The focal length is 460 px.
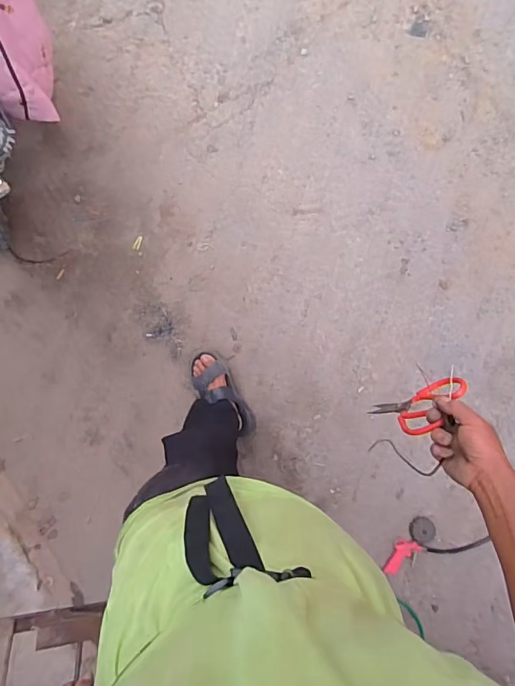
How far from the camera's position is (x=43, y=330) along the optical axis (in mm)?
1464

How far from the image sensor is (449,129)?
1.523m

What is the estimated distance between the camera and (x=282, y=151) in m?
1.512

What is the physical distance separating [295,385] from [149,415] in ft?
1.539

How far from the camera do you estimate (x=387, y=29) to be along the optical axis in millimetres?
1548

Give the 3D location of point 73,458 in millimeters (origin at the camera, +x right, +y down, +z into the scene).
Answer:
(-571, 360, 1439)

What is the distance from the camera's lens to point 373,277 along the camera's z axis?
4.885 ft

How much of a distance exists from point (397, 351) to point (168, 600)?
3.853 feet

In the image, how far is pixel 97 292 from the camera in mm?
1469

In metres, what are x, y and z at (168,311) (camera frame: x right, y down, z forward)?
(-0.284, -0.101, 1.478)

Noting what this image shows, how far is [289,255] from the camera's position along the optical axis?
4.875ft

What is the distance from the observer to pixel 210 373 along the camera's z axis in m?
1.364

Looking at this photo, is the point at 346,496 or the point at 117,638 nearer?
the point at 117,638

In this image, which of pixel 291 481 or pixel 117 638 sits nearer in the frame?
pixel 117 638

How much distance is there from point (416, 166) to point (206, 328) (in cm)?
86.3

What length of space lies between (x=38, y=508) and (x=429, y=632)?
1.272 metres

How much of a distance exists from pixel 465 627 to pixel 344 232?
1.293 m

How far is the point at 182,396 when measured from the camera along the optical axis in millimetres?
1456

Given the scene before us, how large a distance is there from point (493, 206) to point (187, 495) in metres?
1.375

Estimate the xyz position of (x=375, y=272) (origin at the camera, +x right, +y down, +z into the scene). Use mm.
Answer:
(379, -226, 1491)
